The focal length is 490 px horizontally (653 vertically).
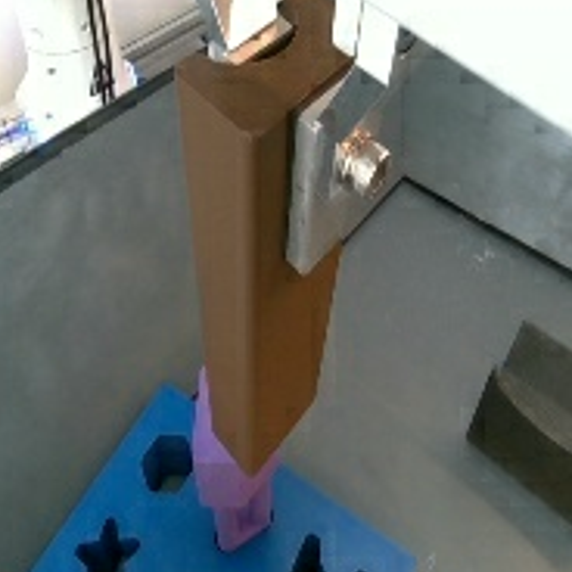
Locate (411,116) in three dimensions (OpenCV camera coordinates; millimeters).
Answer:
(168, -170, 671)

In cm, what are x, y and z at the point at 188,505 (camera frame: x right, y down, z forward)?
(-7.4, 12.4, 35.9)

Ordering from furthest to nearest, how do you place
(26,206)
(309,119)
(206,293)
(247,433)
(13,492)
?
1. (26,206)
2. (13,492)
3. (247,433)
4. (206,293)
5. (309,119)

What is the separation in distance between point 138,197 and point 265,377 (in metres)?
0.322

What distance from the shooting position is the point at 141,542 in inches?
13.44

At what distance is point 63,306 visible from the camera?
1.323ft

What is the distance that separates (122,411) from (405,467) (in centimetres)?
25.6

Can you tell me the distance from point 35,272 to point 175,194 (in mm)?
142

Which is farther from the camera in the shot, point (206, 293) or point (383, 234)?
point (383, 234)

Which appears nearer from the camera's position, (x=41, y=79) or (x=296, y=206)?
(x=296, y=206)

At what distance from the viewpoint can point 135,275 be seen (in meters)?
0.443

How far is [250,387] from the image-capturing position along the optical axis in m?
0.167

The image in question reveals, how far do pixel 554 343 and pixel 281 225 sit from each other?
42.9cm

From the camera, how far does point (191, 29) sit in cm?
98.3

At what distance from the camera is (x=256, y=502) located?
1.064ft

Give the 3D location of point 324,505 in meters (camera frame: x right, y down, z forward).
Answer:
(0.029, 0.123, 0.363)

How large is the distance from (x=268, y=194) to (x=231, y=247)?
1.7cm

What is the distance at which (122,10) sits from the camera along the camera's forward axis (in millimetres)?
934

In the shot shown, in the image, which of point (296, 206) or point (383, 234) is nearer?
point (296, 206)

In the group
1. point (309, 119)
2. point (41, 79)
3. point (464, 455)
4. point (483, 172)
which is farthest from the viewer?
point (483, 172)

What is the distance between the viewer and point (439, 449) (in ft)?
1.472

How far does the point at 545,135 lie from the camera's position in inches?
23.45

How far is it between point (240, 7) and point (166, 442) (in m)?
0.323
